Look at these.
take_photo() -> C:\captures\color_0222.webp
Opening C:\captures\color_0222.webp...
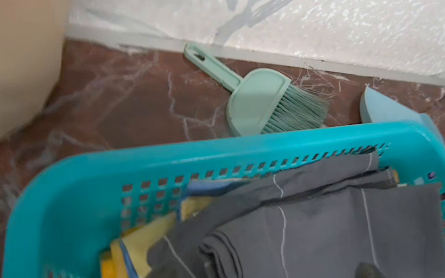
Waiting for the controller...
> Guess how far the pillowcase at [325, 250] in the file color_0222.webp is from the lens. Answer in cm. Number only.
24.4
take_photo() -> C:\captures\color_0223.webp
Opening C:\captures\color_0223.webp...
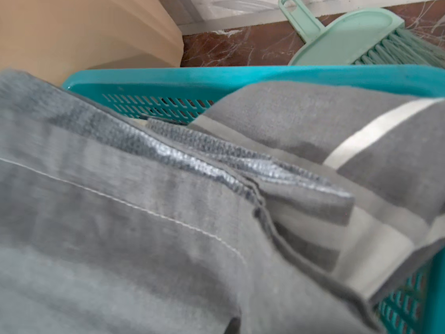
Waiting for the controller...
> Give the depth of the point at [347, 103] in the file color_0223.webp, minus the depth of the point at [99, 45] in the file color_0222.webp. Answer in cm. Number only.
-23.4
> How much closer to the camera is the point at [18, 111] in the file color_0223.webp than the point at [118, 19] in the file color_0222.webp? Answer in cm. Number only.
23.4
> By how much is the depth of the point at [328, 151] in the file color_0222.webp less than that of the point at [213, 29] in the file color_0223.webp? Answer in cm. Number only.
11.5
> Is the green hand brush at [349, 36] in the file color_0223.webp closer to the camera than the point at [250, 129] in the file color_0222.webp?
Yes.
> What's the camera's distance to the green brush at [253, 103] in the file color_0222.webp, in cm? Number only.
37.4
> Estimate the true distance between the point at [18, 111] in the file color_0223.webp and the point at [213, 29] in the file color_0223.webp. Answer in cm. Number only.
28.9
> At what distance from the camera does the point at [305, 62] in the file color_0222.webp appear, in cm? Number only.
46.1
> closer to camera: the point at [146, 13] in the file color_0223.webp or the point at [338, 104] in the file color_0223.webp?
point at [338, 104] in the file color_0223.webp
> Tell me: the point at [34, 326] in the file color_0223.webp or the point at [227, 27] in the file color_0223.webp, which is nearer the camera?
point at [34, 326] in the file color_0223.webp
